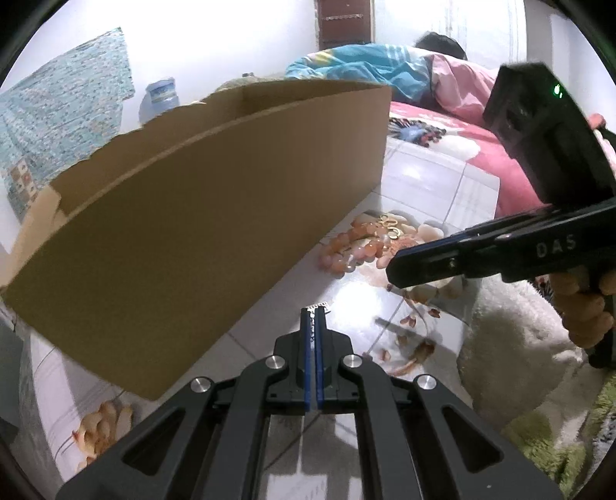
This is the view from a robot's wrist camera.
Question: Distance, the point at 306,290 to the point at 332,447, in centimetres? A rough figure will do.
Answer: 10 cm

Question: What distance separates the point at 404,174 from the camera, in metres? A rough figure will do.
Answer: 0.26 m

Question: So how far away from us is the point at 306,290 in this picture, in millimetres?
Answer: 162 mm

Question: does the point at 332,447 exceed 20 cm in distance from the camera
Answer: no

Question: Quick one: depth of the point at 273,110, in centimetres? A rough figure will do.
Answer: 9 cm

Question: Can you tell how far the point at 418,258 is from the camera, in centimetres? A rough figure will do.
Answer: 11 cm

